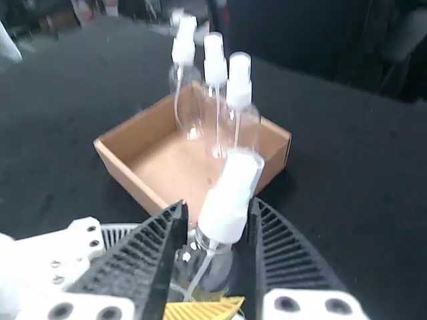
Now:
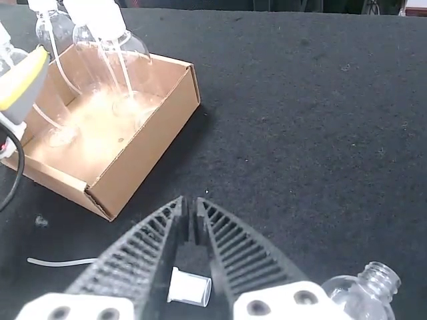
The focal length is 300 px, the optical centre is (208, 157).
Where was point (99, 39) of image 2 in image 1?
[224, 105]
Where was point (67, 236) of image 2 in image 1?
hidden
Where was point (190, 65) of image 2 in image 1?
[289, 139]
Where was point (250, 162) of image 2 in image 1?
[323, 238]
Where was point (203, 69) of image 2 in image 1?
[292, 136]
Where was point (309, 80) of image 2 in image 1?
[391, 174]
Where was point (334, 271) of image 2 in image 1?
out of view
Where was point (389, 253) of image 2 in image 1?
out of view
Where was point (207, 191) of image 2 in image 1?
hidden
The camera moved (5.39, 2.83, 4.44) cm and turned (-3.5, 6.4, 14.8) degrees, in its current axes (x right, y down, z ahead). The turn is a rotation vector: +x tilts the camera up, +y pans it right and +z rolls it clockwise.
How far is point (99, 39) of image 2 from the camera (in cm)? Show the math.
Same point in image 1: (224, 105)
Lens distortion: small
With the camera's turn undone = (224, 105) rotated by (3.5, -6.4, -14.8) degrees = (174, 88)
Parallax in x = 174 - 99 = 75 px
Pixels from centre = 174 - 208 = -34 px
Depth = (focal length * move right - pixels from centre * move ahead) / parallax = (300 * 5.39 - (-34) * 4.44) / 75 = (1617 - (-150.96)) / 75 = 1767.96 / 75 = 23.6 cm
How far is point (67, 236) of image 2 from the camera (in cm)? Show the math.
Same point in image 1: hidden, so can't triangulate
Estimated depth: about 24.3 cm
